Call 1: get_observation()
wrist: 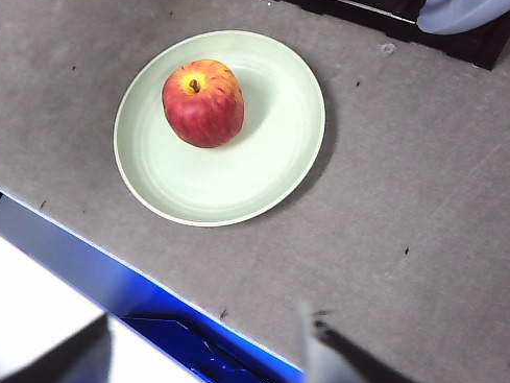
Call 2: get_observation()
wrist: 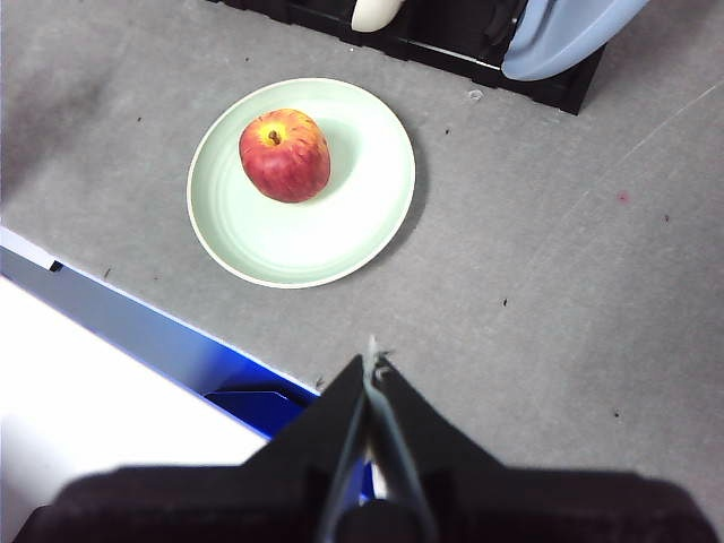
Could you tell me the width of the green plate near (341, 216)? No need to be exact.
Approximately 20 cm.
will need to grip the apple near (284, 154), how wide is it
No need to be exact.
Just about 7 cm.
